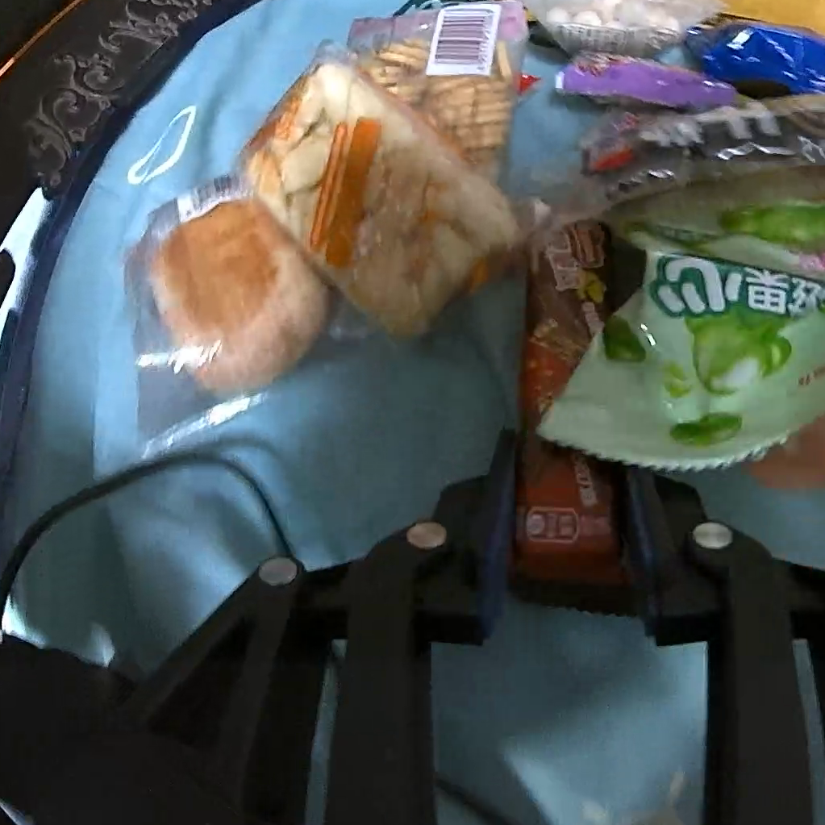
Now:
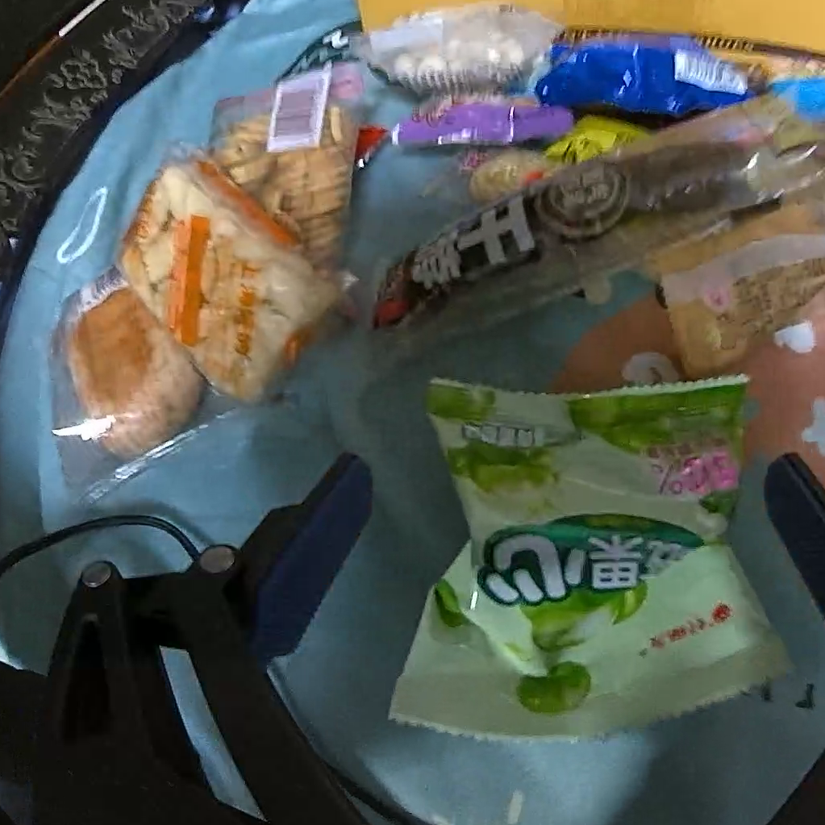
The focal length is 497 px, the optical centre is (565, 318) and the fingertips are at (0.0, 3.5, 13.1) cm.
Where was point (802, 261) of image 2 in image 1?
out of view
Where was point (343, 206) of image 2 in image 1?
[503, 143]
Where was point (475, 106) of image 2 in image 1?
[635, 65]
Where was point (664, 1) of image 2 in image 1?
out of view
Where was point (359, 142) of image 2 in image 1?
[519, 83]
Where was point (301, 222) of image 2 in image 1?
[467, 151]
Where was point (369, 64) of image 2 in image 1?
[525, 9]
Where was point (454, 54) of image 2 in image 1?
[611, 13]
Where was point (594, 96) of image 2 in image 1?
[757, 72]
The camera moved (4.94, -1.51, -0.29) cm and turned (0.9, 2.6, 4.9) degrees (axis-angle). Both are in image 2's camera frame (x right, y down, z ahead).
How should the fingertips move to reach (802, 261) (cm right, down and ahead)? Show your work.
Match in image 1: out of view, so can't triangulate
Depth ≈ 13.8 cm
Right of the camera ≈ 7.2 cm
Down from the camera ≈ -1.7 cm
Offset = (right, down, depth) - fingertips = (7.2, -1.7, 13.8) - (0.0, 3.5, 13.1) = (7.2, -5.2, 0.7) cm
Would the fingertips close on that exact spot? no
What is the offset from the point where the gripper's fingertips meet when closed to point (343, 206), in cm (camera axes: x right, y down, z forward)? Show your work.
Match in image 1: (503, 143)
Lens distortion: too large to triangulate
Depth ≈ 16.8 cm
Right of the camera ≈ -8.2 cm
Down from the camera ≈ -4.2 cm
Offset = (right, down, depth) - fingertips = (-8.2, -4.2, 16.8) - (0.0, 3.5, 13.1) = (-8.2, -7.7, 3.7) cm
Would the fingertips close on that exact spot? no
